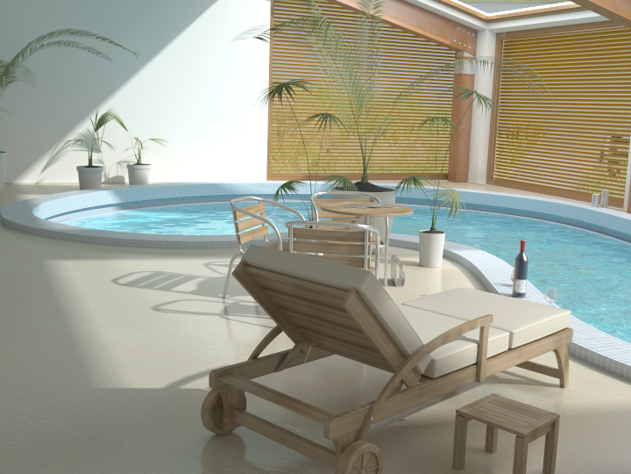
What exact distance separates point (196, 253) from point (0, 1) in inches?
284

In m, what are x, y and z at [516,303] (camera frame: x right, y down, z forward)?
(1.10, 0.36, 4.21)

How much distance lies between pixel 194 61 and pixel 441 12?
4.86 m

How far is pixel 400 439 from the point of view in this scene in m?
3.49

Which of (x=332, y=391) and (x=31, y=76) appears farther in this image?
(x=31, y=76)

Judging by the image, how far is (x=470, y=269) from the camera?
7209mm

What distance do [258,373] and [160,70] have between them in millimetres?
10884

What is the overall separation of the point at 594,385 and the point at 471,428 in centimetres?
102

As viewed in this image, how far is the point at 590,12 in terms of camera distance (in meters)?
12.6

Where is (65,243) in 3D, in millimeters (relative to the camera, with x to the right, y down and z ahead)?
(-2512, 66, 7891)

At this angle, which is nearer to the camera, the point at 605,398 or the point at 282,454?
the point at 282,454

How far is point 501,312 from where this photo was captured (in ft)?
13.2

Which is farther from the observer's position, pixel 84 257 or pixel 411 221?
pixel 411 221

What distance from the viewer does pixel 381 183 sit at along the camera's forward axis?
50.2 ft

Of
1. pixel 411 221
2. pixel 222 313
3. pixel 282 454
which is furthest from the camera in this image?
pixel 411 221

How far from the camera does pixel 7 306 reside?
5.49 meters

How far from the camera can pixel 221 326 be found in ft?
17.0

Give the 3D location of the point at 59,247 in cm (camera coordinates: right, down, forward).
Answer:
(-251, 10, 770)

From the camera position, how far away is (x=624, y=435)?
3590mm

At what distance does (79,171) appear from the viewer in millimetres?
12328

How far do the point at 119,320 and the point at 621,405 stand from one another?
10.4ft

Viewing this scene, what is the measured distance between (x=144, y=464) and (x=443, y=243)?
460 centimetres

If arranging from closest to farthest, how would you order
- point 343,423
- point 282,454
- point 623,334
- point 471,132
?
point 343,423 < point 282,454 < point 623,334 < point 471,132
